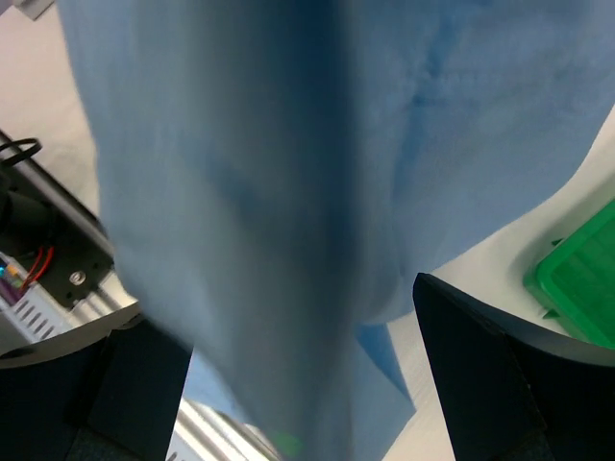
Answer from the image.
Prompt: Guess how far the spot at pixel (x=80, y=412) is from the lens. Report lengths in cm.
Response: 7.2 cm

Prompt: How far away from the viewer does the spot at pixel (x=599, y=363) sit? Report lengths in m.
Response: 0.062 m

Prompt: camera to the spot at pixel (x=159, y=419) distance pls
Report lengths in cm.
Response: 10.8 cm

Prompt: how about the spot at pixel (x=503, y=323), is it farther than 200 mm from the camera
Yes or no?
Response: no

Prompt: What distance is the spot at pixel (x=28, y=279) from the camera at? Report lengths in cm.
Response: 40.2 cm

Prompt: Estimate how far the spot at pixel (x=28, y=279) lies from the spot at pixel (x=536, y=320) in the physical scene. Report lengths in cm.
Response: 52.7 cm

